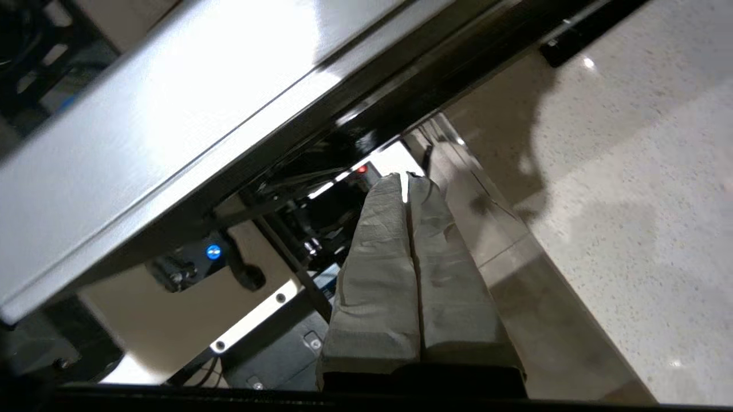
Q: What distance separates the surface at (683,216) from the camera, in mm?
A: 316 mm
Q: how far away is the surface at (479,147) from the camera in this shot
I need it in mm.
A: 339 mm
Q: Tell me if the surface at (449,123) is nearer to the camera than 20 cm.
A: no
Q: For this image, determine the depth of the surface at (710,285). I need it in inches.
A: 12.7 in
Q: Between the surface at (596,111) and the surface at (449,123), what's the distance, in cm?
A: 12.4 cm
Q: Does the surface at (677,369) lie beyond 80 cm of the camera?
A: no
